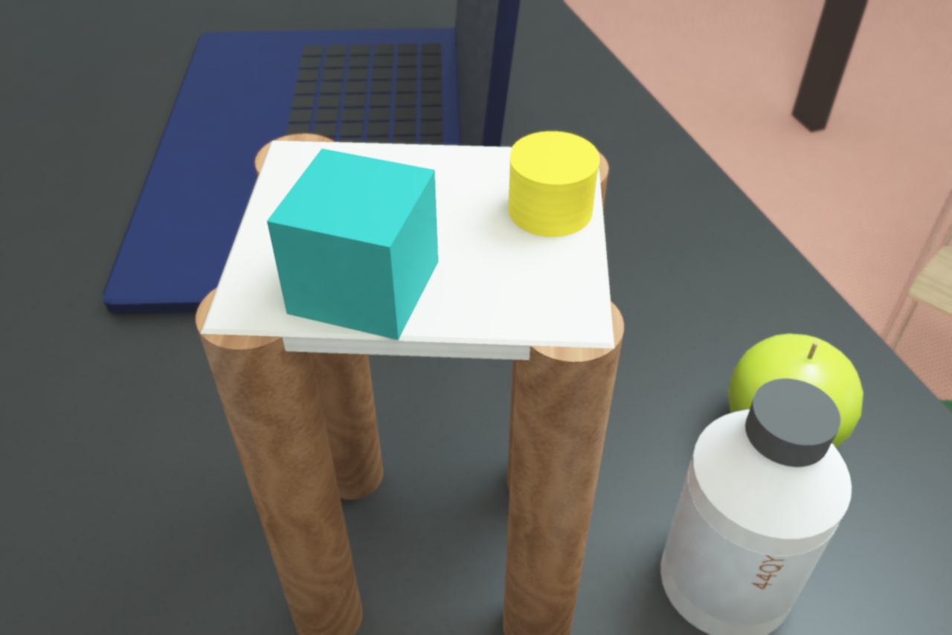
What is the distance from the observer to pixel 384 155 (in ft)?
0.97

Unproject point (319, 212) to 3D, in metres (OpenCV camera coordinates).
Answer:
(-0.040, -0.027, 0.223)

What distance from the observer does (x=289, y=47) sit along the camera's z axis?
706mm

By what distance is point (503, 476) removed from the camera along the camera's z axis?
432 mm

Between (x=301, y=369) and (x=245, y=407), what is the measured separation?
2.0cm

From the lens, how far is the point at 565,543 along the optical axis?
30.2cm

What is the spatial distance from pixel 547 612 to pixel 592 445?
10.4 centimetres

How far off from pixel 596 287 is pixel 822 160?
7.169ft

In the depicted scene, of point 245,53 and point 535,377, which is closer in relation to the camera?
point 535,377

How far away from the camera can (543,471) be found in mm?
271

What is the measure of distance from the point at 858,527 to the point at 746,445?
136 millimetres

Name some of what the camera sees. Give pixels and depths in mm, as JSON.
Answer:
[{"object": "cube", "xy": [356, 242], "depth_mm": 216}, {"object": "cap", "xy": [552, 184], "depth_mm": 253}]

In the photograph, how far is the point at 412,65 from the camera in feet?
2.25

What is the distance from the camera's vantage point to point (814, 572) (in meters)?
0.40

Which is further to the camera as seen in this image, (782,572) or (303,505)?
(782,572)

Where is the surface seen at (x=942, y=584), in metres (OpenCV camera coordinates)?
(0.209, 0.120, 0.391)

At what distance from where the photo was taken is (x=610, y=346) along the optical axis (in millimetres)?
237

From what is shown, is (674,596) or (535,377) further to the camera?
(674,596)
